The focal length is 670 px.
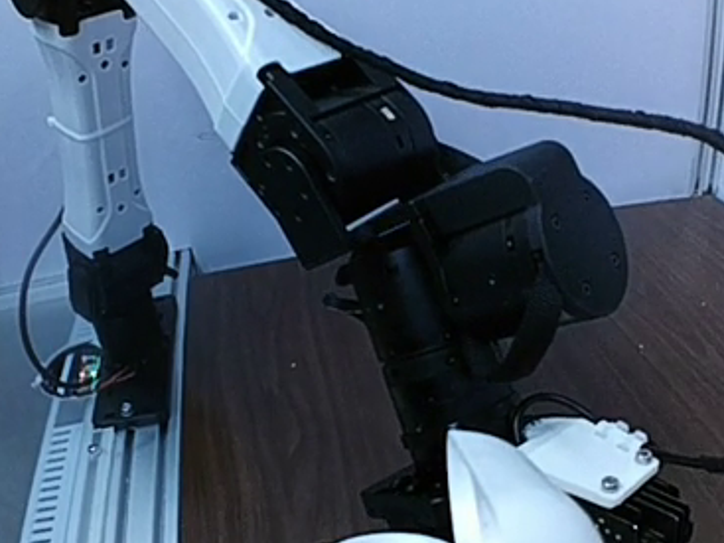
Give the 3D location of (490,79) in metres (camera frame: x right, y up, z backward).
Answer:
(0.151, 0.230, -0.772)

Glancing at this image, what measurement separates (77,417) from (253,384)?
6.44 inches

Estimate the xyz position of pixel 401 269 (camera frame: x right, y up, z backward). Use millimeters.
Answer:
(17, 1, -285)

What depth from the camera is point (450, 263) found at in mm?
264

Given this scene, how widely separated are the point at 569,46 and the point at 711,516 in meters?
0.58

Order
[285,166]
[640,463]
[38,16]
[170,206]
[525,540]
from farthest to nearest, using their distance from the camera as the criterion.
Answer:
1. [170,206]
2. [38,16]
3. [285,166]
4. [640,463]
5. [525,540]

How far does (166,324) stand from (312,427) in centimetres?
22.4

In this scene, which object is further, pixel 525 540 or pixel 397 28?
pixel 397 28

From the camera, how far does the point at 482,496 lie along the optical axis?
90 millimetres

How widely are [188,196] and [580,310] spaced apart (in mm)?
626

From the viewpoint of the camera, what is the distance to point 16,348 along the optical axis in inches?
25.99

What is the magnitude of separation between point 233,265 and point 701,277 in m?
0.55

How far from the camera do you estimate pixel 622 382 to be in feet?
1.74

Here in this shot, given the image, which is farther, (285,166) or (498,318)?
(285,166)

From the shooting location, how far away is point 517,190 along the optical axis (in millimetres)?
235

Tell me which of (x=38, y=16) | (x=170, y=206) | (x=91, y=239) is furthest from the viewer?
(x=170, y=206)

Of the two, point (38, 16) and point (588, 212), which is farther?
point (38, 16)

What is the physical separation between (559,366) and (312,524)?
10.09 inches

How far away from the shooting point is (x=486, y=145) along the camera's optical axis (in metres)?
0.80

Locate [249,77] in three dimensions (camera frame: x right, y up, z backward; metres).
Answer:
(-0.049, 0.084, -0.281)

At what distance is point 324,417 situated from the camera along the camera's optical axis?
0.53 m

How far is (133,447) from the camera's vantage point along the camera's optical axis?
0.51 meters

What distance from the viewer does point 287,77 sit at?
27.5 cm
